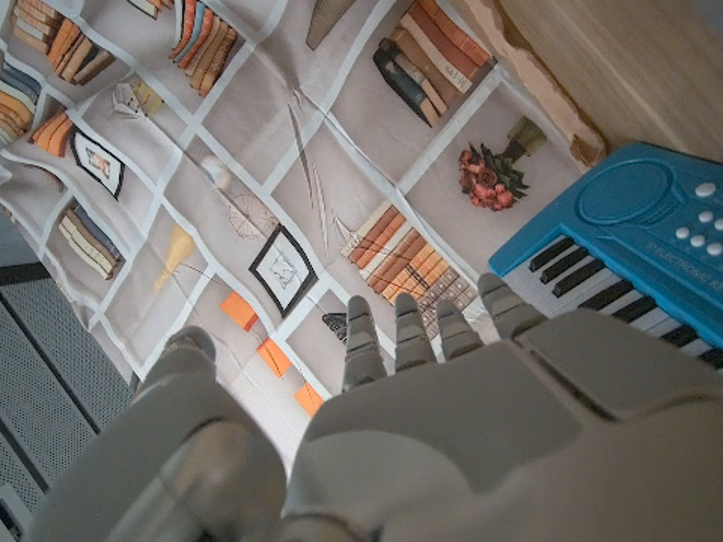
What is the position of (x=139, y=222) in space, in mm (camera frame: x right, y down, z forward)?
(-422, -85, 634)

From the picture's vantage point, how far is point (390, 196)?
48.9 centimetres

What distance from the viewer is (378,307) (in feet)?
1.691

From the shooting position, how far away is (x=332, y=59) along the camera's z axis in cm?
49.6

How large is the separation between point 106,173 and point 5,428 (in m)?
0.990

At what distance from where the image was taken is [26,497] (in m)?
0.976

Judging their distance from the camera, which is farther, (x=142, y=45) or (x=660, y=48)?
(x=142, y=45)

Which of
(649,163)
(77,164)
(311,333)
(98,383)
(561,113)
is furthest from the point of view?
(98,383)

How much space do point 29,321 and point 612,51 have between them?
71.75 inches

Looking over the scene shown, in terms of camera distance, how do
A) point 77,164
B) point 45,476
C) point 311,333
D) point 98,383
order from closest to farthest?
point 311,333, point 77,164, point 45,476, point 98,383

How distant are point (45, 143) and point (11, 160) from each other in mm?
150

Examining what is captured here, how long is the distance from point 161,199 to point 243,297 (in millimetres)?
215

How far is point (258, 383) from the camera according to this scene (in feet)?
1.954

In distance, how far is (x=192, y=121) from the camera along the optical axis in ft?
1.788

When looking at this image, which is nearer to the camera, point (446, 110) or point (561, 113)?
point (561, 113)

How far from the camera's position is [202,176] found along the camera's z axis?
1.819ft

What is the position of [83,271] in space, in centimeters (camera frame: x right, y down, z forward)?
(-58.1, 0.2, 69.5)

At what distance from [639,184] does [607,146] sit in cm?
10.2

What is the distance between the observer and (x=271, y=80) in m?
0.523

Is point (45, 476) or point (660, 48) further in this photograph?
point (45, 476)

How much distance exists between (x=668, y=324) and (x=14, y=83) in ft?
3.511

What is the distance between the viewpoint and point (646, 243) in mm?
237

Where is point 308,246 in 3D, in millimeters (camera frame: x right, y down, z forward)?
(-86, -36, 538)
